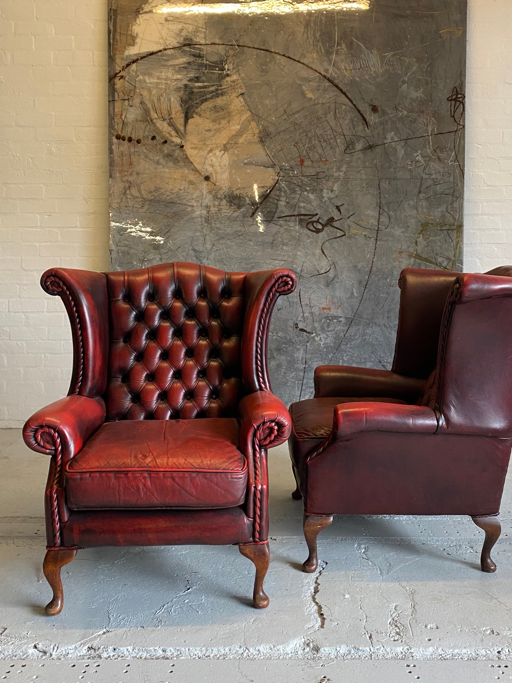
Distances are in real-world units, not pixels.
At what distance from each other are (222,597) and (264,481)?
409 millimetres

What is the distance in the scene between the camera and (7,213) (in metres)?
3.76

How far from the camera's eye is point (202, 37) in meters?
3.59

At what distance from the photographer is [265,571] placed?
195 cm

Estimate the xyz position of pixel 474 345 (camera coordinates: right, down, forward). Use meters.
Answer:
(0.72, 0.01, 2.03)

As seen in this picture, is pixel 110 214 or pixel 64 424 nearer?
pixel 64 424

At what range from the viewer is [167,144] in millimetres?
3641

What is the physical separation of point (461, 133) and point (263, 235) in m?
1.30

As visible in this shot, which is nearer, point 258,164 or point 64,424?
point 64,424

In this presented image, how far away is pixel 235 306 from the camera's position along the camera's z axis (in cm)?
254

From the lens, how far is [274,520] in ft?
8.55

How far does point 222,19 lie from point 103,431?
2.60 metres

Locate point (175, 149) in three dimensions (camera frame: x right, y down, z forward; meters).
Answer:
(-0.47, -1.13, 3.64)

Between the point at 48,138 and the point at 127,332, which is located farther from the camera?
the point at 48,138

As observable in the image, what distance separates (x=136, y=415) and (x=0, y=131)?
7.26 feet

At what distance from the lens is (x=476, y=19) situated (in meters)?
3.57

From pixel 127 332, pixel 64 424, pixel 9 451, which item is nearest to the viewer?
pixel 64 424

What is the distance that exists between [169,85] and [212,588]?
278cm

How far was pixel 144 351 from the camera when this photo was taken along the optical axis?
2553 mm

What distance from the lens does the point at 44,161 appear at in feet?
12.2

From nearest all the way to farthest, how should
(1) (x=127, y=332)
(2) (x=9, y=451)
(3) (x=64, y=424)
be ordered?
1. (3) (x=64, y=424)
2. (1) (x=127, y=332)
3. (2) (x=9, y=451)

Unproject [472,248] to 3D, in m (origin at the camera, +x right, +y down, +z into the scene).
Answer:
(1.30, -0.56, 3.70)

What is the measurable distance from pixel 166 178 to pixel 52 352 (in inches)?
49.6
